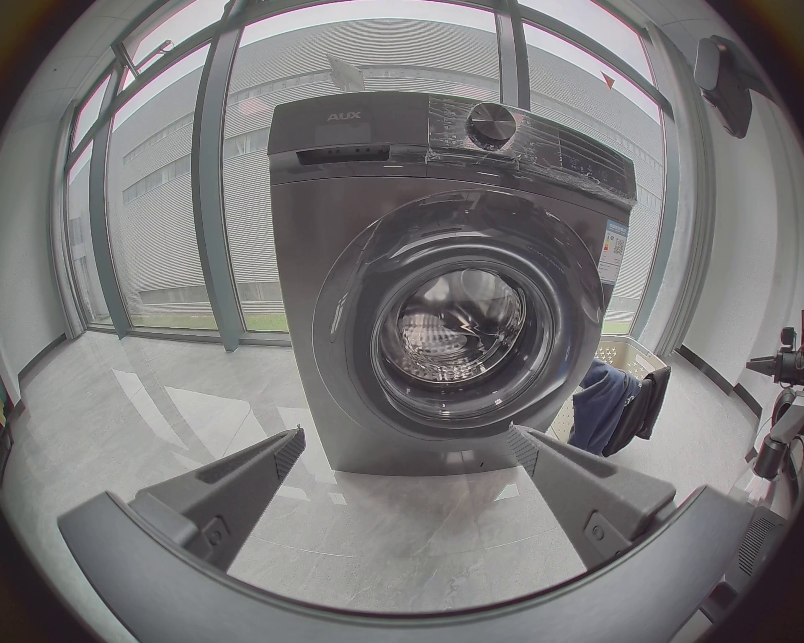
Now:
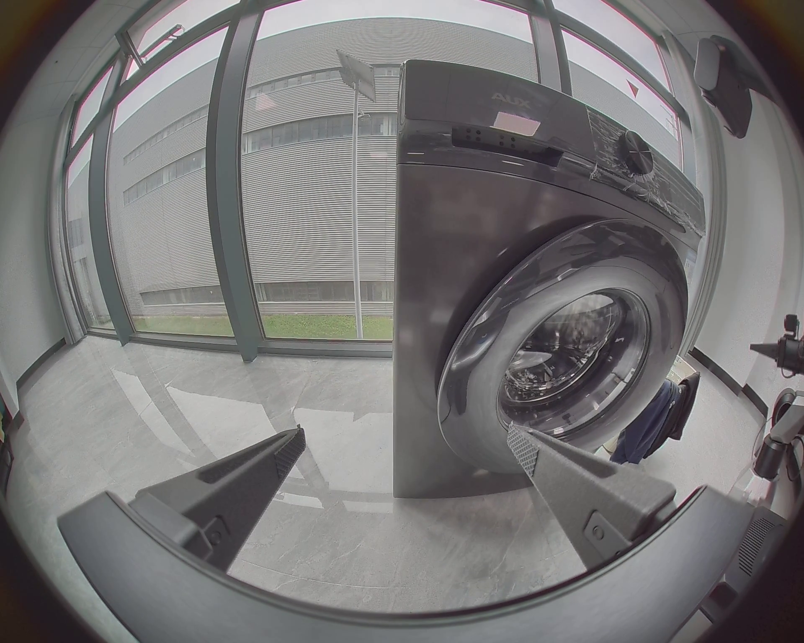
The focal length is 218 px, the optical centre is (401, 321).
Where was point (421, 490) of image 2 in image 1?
[357, 466]
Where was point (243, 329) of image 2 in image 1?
[226, 323]
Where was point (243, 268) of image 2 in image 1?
[226, 267]
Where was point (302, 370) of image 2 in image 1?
[276, 359]
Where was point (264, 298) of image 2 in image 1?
[249, 297]
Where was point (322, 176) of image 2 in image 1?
hidden
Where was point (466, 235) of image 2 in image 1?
[319, 232]
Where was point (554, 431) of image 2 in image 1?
[461, 412]
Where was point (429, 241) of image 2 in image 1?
[294, 239]
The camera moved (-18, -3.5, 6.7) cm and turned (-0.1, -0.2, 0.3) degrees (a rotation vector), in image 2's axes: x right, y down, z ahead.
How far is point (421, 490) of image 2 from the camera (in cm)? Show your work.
Match in image 1: (357, 466)
Lens distortion: too large to triangulate
Estimated depth ≈ 46.3 cm
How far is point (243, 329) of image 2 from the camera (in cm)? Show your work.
Match in image 1: (226, 323)
Lens distortion: too large to triangulate
Estimated depth ≈ 96.2 cm
